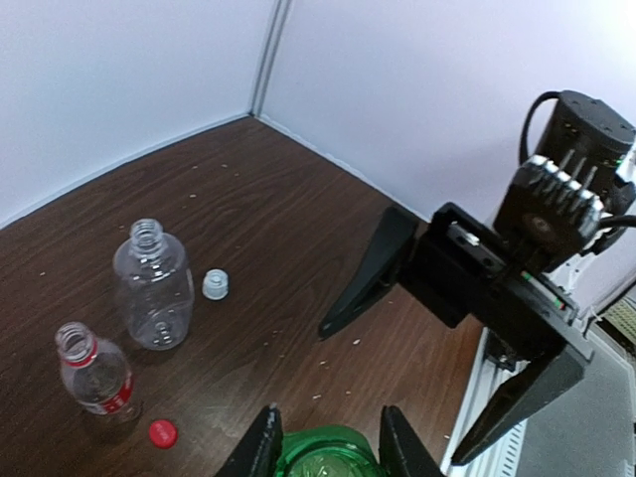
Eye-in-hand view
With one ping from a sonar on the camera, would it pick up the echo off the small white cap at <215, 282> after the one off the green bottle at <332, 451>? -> yes
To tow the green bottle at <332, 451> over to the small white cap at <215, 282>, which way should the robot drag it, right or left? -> left
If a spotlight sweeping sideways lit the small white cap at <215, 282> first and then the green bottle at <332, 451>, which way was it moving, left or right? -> right
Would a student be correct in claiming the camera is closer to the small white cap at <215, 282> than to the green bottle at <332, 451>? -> no
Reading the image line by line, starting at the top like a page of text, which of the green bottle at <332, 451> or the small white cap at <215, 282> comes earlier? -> the small white cap
